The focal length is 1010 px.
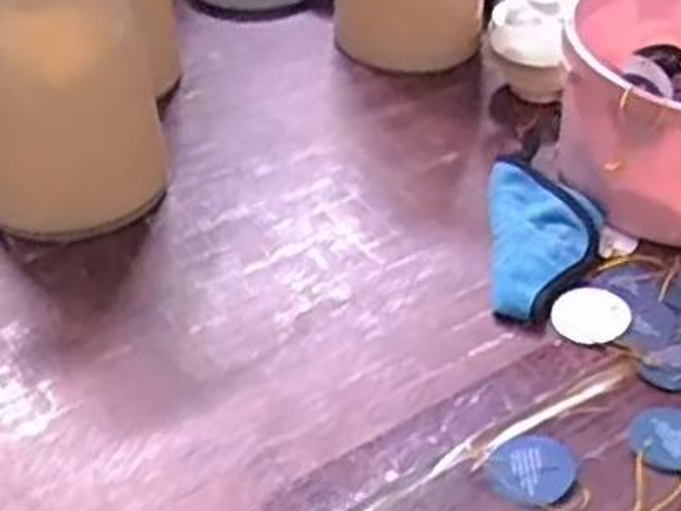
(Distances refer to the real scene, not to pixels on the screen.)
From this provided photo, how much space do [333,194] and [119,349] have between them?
0.693 ft

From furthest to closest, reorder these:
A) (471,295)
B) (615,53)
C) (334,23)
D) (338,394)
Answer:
1. (334,23)
2. (615,53)
3. (471,295)
4. (338,394)

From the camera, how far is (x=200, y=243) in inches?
30.11

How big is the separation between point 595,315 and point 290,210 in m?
0.249

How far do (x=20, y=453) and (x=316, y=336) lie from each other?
19.8 centimetres

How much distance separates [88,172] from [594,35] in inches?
16.23

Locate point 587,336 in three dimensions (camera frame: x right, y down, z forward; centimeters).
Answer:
(17.2, 5.6, 68.7)

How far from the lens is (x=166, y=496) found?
59.6 cm

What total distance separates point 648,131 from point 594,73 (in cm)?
5.6

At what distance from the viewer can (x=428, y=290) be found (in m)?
0.726

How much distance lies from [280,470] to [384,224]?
0.759ft

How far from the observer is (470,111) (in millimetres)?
877

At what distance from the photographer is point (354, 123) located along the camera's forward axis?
0.877 metres

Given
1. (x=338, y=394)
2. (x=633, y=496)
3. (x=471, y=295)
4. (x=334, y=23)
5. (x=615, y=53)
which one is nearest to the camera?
(x=633, y=496)

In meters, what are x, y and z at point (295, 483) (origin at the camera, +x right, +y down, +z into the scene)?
(-0.027, 0.136, 0.602)

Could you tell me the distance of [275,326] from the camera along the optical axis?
0.701m

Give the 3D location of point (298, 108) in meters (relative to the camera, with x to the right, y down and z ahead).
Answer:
(-0.036, -0.127, 0.890)

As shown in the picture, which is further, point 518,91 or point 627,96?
point 518,91

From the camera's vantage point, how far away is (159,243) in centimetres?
76.8

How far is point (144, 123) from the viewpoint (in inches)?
30.62

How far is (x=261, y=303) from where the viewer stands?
0.715 m

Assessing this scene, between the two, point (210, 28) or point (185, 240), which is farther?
point (210, 28)

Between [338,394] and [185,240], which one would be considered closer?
[338,394]
